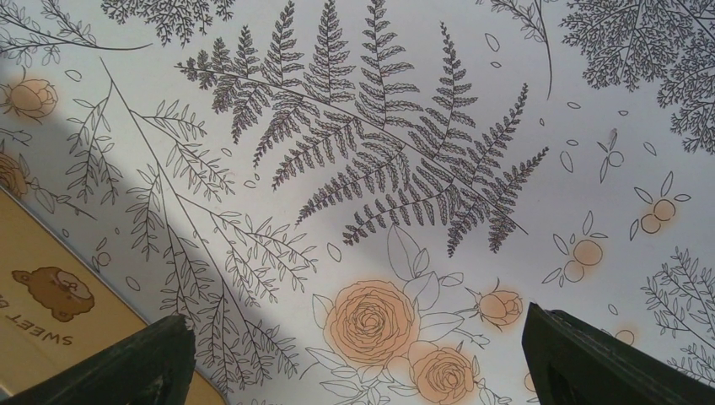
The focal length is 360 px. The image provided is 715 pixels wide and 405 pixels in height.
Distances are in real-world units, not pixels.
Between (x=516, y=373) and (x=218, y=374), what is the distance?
134 mm

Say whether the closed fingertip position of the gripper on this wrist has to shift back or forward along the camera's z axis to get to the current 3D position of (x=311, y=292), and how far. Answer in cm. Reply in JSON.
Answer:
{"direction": "forward", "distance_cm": 6.3}

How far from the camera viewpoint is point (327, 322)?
15.9 centimetres

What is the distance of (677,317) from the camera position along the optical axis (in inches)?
6.24

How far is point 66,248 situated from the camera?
155mm

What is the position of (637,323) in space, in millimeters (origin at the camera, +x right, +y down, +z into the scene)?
(123, 52, 159)

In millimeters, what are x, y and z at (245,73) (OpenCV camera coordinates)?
(-47, -55, 150)

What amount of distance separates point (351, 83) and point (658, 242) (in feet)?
0.490

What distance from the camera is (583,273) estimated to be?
0.516ft

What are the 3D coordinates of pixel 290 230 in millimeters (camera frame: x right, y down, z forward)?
(-30, 11, 156)

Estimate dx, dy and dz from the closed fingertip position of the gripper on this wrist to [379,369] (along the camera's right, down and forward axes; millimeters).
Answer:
(7, 39, 66)

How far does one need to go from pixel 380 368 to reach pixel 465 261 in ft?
0.198

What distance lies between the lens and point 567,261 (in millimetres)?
157

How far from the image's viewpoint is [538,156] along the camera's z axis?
15.3cm

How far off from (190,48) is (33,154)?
8.2cm

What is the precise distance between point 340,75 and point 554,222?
111mm

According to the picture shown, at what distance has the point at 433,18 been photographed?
14.8 cm

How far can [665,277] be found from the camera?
157 mm

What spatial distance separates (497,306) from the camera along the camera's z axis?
0.521ft

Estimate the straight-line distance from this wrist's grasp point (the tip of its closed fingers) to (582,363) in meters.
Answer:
0.049

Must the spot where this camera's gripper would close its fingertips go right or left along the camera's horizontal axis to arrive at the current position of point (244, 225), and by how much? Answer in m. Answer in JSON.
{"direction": "left", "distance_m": 0.051}

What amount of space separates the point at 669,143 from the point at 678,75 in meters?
0.028
